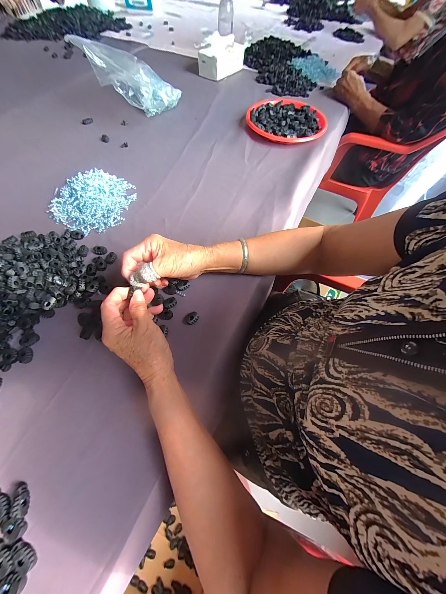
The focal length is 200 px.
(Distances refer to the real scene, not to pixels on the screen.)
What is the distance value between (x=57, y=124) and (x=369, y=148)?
0.981 meters

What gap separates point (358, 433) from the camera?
156mm

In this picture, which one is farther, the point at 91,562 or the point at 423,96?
the point at 423,96

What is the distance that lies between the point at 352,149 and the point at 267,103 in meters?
0.327

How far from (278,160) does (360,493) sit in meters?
0.634

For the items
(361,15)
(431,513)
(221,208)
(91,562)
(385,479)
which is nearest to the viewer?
(431,513)

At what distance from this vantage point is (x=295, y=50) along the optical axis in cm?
81.4

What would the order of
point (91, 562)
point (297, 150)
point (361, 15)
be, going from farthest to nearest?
point (361, 15) > point (297, 150) > point (91, 562)

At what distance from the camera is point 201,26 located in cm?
109.5

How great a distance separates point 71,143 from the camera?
0.559 meters

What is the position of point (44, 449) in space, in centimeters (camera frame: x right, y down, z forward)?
(-22.7, 19.5, 25.4)

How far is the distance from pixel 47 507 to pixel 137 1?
205.5cm

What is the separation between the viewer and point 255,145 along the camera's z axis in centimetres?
55.7

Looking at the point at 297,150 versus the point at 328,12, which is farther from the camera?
the point at 328,12

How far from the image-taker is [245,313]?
0.359 metres

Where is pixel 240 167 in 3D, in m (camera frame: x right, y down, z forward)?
(0.046, -0.335, 0.516)

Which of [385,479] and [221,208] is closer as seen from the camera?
[385,479]

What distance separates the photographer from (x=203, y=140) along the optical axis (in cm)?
55.8

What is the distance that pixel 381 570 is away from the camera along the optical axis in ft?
0.406

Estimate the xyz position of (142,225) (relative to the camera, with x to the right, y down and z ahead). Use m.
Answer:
(-0.170, -0.152, 0.421)

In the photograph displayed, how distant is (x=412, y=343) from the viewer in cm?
16.1

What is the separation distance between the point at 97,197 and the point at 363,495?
573 millimetres
